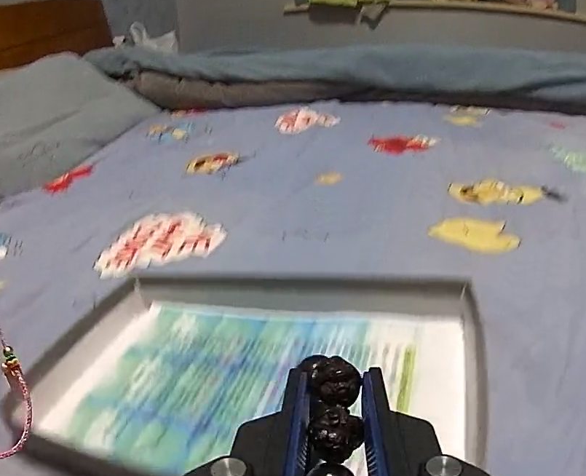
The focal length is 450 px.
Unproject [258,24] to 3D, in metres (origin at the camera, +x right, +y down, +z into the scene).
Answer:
(-0.205, -1.179, 2.270)

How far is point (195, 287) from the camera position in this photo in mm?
378

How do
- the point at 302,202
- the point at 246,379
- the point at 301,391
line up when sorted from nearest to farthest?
the point at 301,391
the point at 246,379
the point at 302,202

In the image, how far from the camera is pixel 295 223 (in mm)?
527

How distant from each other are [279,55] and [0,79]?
0.816m

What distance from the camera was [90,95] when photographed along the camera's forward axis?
1.158 meters

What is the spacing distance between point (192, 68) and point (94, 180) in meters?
0.665

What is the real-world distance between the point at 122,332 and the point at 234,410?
0.496 ft

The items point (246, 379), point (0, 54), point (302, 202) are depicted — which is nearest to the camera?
point (246, 379)

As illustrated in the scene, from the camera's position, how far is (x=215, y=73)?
1.268m

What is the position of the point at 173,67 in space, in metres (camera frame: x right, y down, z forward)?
(-0.382, -0.542, 1.315)

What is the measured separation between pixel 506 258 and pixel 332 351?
0.664 feet

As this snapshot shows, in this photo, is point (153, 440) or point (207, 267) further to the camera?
point (207, 267)

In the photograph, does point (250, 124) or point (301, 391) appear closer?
point (301, 391)

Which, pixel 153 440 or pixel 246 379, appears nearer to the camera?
pixel 153 440

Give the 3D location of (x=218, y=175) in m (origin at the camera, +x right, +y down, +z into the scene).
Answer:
(-0.124, -0.104, 0.731)

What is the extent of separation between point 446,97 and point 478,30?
48.59 inches

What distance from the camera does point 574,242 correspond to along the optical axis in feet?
1.316

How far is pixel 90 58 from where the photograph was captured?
1400 millimetres

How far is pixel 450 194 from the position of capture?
553mm

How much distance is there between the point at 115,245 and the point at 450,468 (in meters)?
0.528

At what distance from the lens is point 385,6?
203.1 cm

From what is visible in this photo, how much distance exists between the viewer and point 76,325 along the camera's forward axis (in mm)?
329
